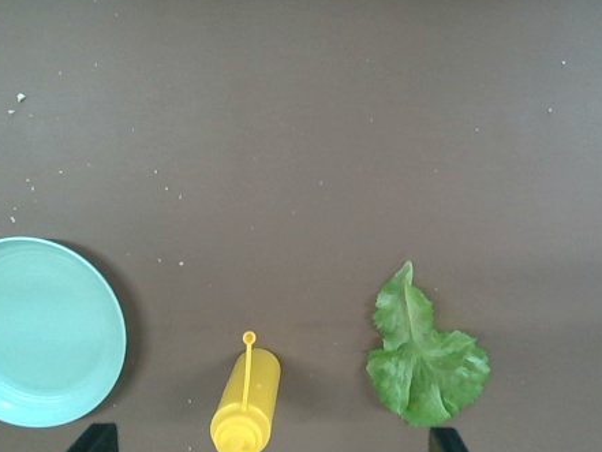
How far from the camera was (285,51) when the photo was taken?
518mm

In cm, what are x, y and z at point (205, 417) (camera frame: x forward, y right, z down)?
(55.9, -10.2, 20.5)

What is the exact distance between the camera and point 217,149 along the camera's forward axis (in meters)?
0.53

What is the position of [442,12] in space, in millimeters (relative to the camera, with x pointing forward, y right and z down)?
(508, 136, -203)

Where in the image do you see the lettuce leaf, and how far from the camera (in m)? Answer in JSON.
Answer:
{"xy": [423, 361], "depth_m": 0.532}

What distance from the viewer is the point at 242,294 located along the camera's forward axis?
1.783ft

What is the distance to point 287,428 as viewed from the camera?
0.56 metres

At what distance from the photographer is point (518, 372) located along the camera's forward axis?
53.8 cm

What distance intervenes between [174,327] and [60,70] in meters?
0.28

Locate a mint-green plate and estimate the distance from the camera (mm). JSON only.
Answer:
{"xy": [30, 331], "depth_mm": 551}

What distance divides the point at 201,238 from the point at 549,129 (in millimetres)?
362

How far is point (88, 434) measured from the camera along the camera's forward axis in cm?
13.9

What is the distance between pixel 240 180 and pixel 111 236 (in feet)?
0.48

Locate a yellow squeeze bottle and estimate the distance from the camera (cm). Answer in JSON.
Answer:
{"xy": [246, 402], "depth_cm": 41.5}

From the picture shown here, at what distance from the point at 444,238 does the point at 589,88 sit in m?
0.20

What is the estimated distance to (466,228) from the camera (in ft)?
1.73

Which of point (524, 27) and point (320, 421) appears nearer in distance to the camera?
point (524, 27)

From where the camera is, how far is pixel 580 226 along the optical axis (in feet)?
1.71
